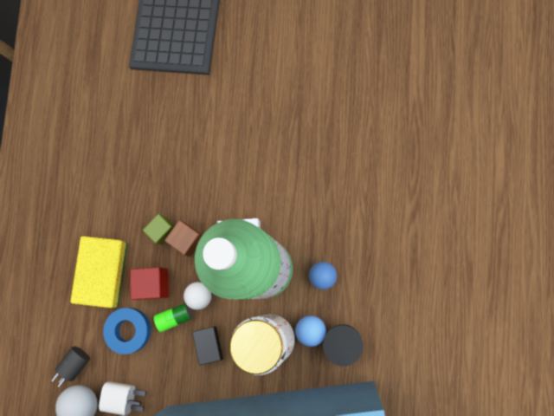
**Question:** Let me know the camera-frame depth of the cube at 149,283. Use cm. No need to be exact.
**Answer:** Roughly 85 cm.

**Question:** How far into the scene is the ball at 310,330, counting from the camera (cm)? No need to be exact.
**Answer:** Roughly 81 cm.

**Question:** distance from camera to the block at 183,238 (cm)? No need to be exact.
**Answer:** Roughly 86 cm.

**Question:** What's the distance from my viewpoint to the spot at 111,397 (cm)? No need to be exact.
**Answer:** Roughly 84 cm.

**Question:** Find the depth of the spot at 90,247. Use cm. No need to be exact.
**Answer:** Roughly 88 cm.

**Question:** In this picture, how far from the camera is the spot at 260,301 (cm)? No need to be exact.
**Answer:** Roughly 87 cm.

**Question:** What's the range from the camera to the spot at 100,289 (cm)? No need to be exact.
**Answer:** Roughly 87 cm.

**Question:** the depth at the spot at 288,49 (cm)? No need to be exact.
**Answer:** Roughly 92 cm.

